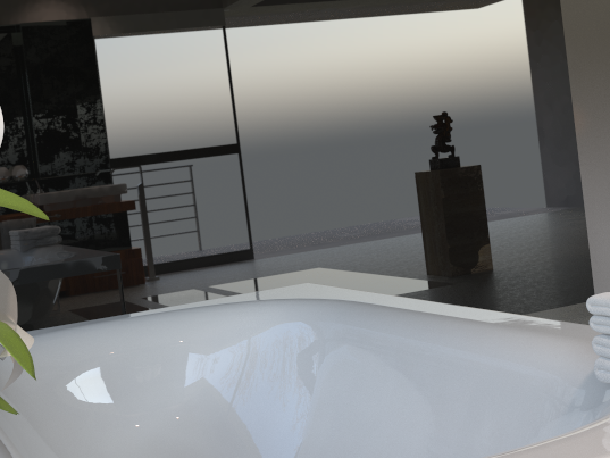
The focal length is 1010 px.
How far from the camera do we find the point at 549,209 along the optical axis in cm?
514

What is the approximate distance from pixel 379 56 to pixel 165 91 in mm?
1065

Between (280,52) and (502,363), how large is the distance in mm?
2697

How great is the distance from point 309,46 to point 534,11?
1.25 meters

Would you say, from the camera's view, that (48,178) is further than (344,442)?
Yes

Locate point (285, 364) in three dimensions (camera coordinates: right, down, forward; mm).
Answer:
(-55, 374, 2819)

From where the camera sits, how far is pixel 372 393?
2483 millimetres

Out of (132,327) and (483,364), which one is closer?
(483,364)

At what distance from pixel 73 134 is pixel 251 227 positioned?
893 millimetres

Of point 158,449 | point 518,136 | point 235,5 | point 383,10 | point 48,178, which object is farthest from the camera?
point 518,136

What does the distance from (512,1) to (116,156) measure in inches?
84.7

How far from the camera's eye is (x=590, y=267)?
17.2 feet

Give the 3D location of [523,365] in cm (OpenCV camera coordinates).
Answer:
(42, 26, 201)

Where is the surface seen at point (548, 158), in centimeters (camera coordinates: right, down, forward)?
(119, -35, 513)

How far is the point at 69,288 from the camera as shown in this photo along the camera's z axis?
411cm

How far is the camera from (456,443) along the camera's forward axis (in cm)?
215

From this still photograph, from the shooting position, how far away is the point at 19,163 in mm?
4007

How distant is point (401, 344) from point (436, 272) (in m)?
2.49

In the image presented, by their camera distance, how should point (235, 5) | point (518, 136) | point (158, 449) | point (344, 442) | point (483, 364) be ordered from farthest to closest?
point (518, 136), point (235, 5), point (158, 449), point (344, 442), point (483, 364)

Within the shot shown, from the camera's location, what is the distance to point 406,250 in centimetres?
479

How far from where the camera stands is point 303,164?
4557 mm

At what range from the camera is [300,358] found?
2790 millimetres

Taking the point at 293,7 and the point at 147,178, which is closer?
the point at 147,178
